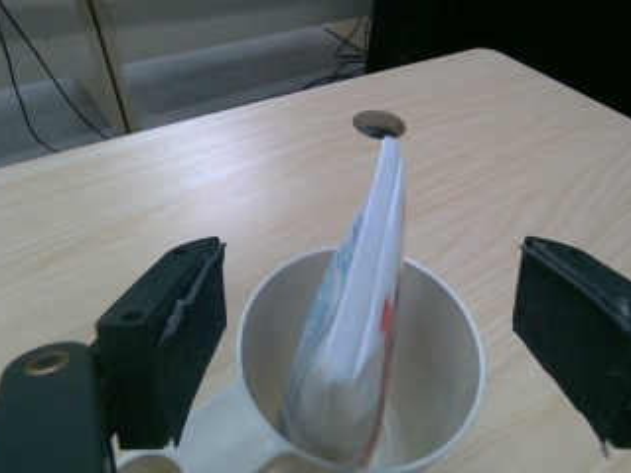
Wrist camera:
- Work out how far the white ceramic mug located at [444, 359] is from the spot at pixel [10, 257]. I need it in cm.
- They're about 25.8 centimetres apart.
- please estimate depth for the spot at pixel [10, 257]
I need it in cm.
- 26.4 centimetres from the camera.
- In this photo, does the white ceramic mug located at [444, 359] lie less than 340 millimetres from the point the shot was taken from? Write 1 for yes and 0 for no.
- 1
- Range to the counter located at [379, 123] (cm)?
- Around 39.7 centimetres.
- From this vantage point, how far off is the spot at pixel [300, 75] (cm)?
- Roughly 178.1 centimetres from the viewpoint.
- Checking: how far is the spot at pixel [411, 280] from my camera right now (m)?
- Maybe 0.155 metres.
